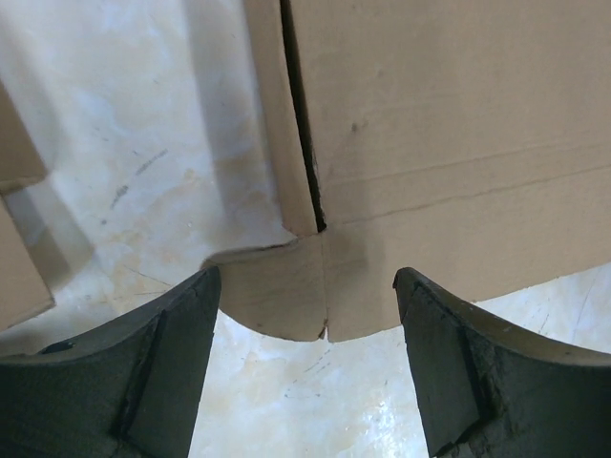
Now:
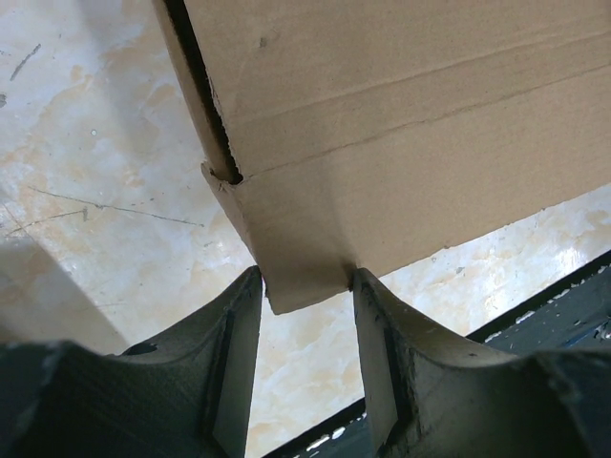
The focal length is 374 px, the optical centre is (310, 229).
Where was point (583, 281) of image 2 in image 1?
out of view
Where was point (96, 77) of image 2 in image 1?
[203, 179]
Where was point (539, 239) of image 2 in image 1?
hidden
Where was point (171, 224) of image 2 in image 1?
hidden
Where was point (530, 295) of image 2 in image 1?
hidden
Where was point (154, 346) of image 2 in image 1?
on the gripper
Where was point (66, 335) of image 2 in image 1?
hidden
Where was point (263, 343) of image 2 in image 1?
[297, 445]
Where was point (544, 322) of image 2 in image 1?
out of view
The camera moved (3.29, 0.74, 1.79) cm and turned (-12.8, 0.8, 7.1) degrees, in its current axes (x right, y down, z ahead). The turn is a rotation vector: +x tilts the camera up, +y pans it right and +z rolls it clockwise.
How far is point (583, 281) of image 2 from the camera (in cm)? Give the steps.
Same point in image 1: out of view, so can't triangulate
Depth by eye ~ 34.0 cm
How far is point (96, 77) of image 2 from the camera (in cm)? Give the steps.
Same point in image 1: (203, 179)
Lens distortion: small
With the camera's turn undone = (203, 179) rotated by (12.8, -0.8, -7.1) degrees = (180, 105)
Disparity in x = 180 - 96 = 84 px
Pixels from centre = 180 - 310 = -130 px
Depth = (focal length * move right - pixels from centre * move ahead) / disparity = (374 * 3.29 - (-130) * 1.79) / 84 = (1230.46 - (-232.7)) / 84 = 1463.16 / 84 = 17.4 cm
